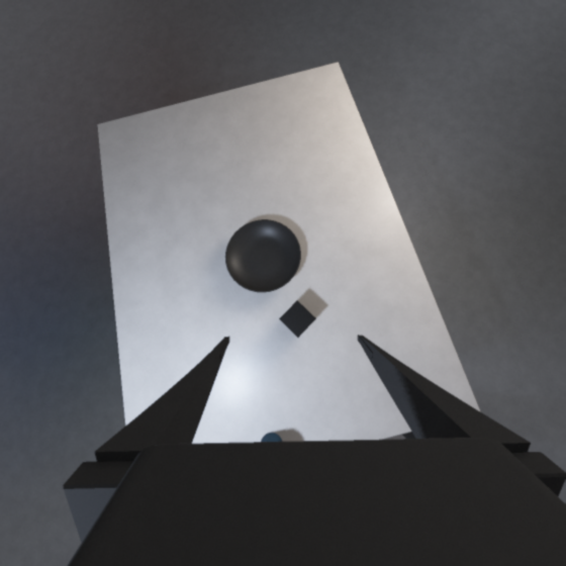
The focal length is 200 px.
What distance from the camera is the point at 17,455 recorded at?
1.068 metres

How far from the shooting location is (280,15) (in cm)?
156.8

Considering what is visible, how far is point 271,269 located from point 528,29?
2.656 metres

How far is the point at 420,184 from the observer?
49.27 inches

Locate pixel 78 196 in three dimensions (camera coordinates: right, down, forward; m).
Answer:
(-1.355, -0.572, 1.347)

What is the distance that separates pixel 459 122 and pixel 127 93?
2316mm

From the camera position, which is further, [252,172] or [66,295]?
[66,295]

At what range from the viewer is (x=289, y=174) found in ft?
1.755

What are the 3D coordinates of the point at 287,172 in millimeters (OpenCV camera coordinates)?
(12, -292, 536)

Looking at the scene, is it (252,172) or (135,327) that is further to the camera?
(252,172)

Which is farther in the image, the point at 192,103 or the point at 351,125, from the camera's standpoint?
the point at 192,103

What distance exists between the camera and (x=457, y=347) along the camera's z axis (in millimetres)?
1069

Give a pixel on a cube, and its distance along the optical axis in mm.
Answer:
(297, 318), 411 mm

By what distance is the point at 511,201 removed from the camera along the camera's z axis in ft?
3.951

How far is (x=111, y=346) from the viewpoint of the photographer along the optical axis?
45.39 inches

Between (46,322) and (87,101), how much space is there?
1598 mm

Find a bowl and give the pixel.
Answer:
(263, 256)

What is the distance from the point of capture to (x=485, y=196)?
1218 mm

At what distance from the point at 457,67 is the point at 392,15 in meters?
0.645
